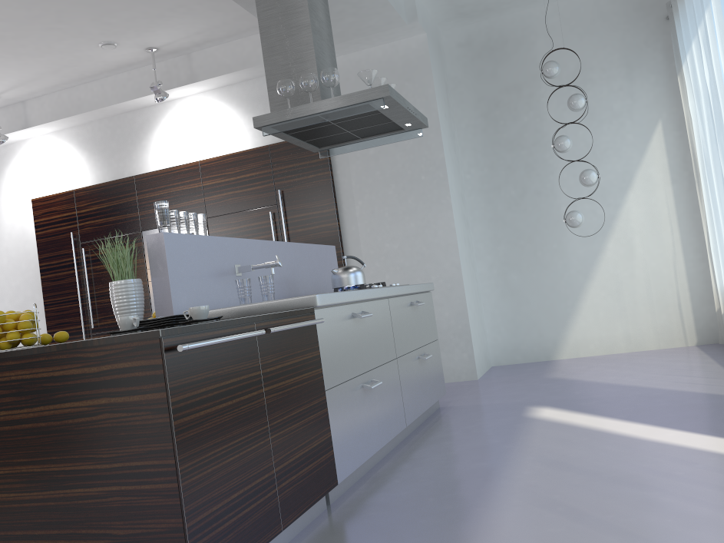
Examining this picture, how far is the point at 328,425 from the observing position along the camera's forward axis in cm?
290

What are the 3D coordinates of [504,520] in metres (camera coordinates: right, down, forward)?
(0.51, 0.89, 2.45)

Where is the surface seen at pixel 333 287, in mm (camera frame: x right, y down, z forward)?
(-182, 104, 4378)

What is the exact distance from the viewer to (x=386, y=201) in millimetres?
6380

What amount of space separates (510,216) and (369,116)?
2838 millimetres

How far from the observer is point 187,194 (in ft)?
23.0

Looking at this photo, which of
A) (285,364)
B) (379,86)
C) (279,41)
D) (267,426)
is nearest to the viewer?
(267,426)

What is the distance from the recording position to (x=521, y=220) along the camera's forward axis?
6.82 meters

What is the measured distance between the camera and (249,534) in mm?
2194

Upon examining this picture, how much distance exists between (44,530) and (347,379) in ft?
4.80

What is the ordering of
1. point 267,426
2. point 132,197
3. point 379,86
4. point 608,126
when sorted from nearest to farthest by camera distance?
point 267,426, point 379,86, point 608,126, point 132,197

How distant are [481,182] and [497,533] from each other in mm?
5017

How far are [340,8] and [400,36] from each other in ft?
3.04

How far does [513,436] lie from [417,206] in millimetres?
2982

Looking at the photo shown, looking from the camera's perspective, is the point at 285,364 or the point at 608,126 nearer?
the point at 285,364

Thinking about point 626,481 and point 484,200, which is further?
point 484,200

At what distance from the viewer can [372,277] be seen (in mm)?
6433

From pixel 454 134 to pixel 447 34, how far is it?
1102mm

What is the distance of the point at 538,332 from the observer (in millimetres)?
6775

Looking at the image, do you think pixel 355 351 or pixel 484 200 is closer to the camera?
pixel 355 351

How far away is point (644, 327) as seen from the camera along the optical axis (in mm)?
6451

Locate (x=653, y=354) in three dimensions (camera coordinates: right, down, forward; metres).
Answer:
(2.63, 0.75, 6.13)

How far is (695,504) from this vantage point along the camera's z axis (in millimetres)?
2336
